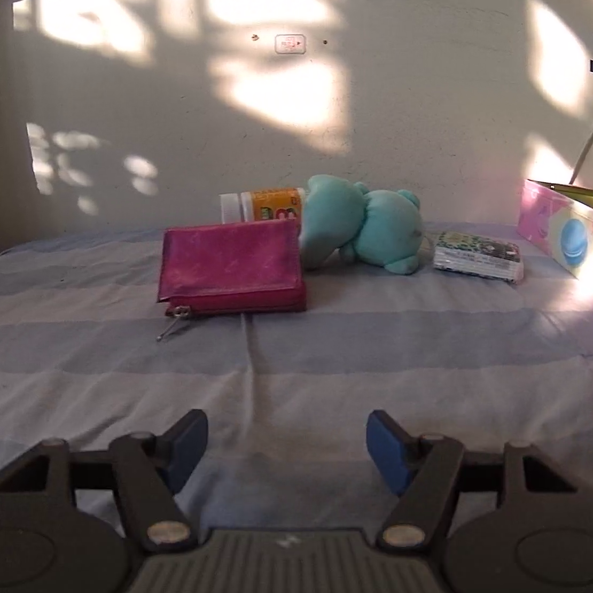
> Which way sideways should the pink tin box at column 581, row 224 move so that it sits halfway across the photo horizontally?
1. left
2. right
1
> In this wrist-camera shot, is the maroon wallet to the right or the left of the pink tin box at column 581, row 224?
1. right
2. left
2
